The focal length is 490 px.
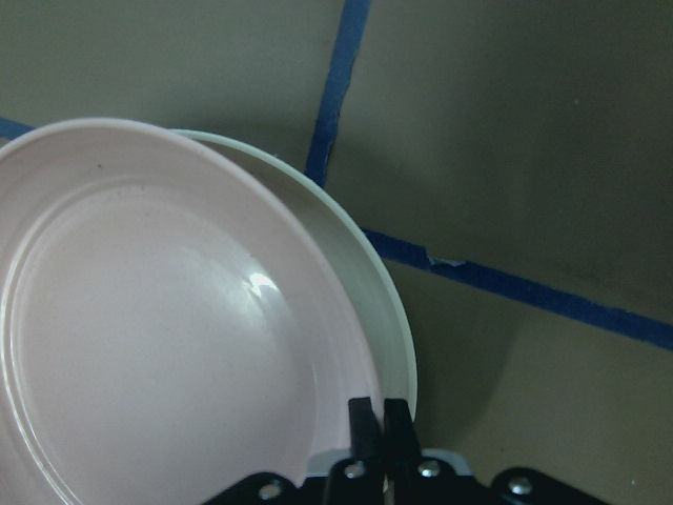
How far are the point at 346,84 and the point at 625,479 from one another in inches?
8.00

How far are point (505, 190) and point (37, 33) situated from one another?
8.83 inches

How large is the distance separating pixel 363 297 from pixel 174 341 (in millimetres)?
72

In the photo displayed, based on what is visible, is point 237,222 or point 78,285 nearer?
point 237,222

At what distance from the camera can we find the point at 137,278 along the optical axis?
179 millimetres

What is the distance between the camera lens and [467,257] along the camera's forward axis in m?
0.202

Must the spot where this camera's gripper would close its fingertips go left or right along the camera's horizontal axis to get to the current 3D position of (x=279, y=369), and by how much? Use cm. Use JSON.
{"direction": "left", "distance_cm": 3.4}

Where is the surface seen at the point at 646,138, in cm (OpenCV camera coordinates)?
(11.1, -4.2, 17.7)

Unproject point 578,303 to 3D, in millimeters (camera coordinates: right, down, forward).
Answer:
(96, 20, 195)

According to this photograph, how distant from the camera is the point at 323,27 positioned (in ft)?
0.642

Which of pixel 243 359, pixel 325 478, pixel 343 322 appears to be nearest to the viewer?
pixel 325 478

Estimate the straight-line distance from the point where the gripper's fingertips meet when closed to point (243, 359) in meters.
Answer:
0.053

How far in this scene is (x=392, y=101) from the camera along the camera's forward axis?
7.69 inches

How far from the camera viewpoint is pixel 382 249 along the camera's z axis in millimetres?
210

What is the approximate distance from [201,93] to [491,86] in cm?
12.2

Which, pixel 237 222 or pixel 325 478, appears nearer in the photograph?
pixel 325 478

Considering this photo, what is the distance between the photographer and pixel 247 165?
0.606 feet

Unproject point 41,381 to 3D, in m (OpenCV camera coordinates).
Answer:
(-0.121, 0.052, 0.198)

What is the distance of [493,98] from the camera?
186mm

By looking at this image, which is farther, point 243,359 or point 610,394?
point 610,394

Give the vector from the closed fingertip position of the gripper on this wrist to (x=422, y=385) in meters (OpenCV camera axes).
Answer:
(0.025, 0.001, 0.059)

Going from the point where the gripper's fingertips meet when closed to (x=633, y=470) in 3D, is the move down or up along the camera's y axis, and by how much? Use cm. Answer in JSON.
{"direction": "down", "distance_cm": 3.4}

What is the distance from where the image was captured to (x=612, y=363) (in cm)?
19.7

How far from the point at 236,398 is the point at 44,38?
0.623ft

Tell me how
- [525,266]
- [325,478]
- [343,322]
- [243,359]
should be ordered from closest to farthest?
[325,478], [343,322], [243,359], [525,266]

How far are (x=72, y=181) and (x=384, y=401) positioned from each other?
0.441 feet

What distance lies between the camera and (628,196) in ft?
0.598
